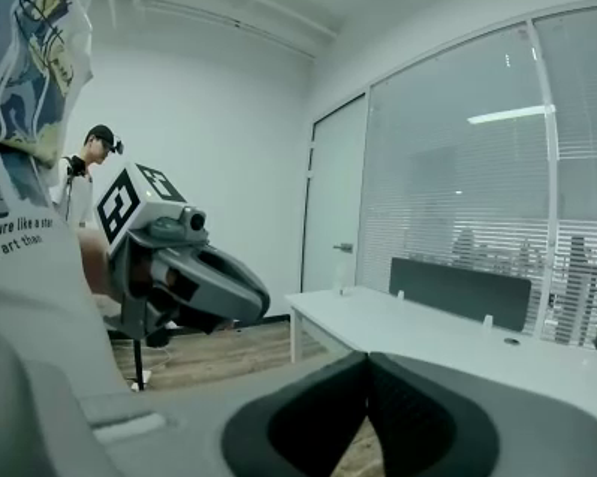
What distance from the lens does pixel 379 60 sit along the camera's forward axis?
4.899 feet

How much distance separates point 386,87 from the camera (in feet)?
4.599

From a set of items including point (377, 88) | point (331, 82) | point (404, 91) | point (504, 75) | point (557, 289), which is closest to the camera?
point (557, 289)

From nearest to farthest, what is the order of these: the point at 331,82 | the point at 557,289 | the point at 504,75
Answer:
1. the point at 557,289
2. the point at 504,75
3. the point at 331,82

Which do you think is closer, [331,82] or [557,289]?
[557,289]

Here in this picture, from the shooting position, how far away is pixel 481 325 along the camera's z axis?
745mm

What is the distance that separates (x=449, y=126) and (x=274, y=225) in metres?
1.923

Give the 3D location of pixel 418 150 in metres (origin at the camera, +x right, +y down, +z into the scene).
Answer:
(0.680, -0.538, 1.153)

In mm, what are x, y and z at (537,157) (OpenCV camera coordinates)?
(960, -360, 565)

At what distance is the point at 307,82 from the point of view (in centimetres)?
252.7

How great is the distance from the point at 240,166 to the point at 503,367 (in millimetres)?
2526

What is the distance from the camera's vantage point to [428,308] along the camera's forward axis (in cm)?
101.1

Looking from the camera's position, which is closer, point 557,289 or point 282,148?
point 557,289

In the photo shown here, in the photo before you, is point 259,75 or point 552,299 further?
point 259,75

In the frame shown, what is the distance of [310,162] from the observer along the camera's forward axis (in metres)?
2.426

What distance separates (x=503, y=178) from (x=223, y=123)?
2.445 m

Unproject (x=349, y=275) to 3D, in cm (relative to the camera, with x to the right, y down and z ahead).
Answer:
(38.3, 29.1, 170.2)

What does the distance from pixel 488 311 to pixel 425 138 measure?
1.016 meters

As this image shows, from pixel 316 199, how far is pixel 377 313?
148.4cm

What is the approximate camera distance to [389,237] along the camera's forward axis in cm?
133.6

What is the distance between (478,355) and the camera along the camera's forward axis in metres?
0.546

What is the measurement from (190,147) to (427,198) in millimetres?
2163

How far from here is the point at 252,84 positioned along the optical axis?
230.4cm
